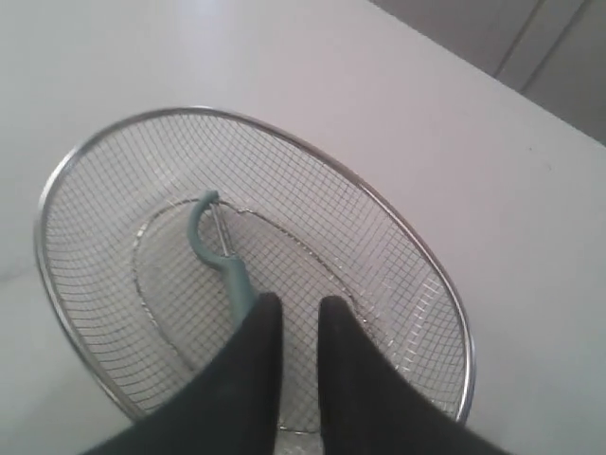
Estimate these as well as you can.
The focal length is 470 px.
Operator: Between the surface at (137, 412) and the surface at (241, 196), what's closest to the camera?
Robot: the surface at (137, 412)
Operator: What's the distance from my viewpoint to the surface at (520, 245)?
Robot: 39.9 cm
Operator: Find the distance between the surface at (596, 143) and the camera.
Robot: 46.7 cm
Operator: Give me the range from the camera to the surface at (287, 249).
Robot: 37.4 cm
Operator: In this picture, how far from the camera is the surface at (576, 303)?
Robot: 37.6 cm
